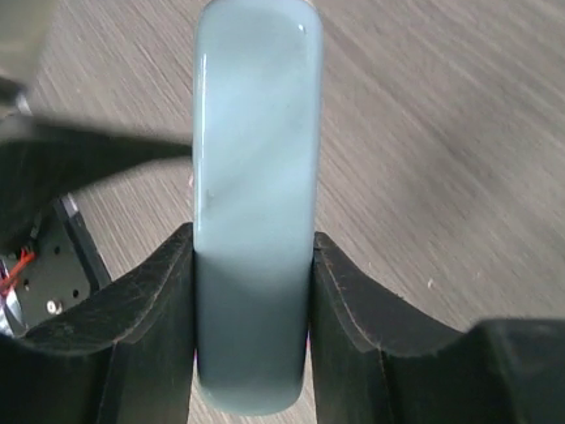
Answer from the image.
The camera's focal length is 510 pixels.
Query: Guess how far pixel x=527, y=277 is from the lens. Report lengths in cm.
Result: 24.8cm.
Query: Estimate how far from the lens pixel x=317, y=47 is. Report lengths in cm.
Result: 10.3cm.
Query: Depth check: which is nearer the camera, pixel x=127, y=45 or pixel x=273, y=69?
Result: Pixel x=273, y=69.
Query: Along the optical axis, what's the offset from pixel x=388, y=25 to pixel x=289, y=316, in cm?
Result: -17.8cm.
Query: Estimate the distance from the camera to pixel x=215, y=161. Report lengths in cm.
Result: 10.9cm.
